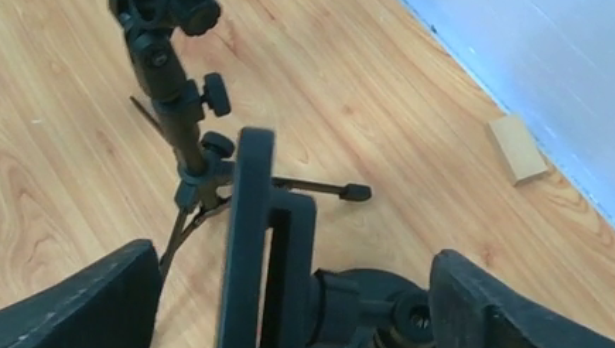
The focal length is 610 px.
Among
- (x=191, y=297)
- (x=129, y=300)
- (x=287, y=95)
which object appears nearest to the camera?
(x=129, y=300)

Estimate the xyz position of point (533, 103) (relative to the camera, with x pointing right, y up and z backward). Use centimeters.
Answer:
(17.1, 5.3, -45.6)

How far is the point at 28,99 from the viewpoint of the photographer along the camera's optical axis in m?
0.466

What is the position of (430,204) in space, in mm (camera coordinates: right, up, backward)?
(89, -22, -438)

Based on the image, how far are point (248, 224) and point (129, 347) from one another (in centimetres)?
3.6

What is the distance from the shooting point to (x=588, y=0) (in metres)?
0.357

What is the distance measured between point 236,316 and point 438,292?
0.151 ft

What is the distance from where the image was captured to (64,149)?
1.477 ft

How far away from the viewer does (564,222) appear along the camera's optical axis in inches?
17.07

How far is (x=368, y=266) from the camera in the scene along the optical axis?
1.374 ft

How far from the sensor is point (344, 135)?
0.458 m

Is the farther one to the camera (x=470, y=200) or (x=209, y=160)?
(x=470, y=200)

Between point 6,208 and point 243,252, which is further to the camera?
point 6,208

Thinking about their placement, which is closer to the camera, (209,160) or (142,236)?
(209,160)

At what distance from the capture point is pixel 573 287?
415mm

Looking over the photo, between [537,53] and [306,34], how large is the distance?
0.179m

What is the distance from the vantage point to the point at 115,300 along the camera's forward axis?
11.9 centimetres

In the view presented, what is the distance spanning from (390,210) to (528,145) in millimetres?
113

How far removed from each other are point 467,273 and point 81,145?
39.2 cm

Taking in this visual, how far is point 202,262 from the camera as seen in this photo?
1.374 ft

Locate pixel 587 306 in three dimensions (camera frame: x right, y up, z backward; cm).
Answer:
(19.2, -9.1, -41.1)

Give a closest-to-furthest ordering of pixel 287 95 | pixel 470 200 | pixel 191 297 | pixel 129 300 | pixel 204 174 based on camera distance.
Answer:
pixel 129 300
pixel 204 174
pixel 191 297
pixel 470 200
pixel 287 95

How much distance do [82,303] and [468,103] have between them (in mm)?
408
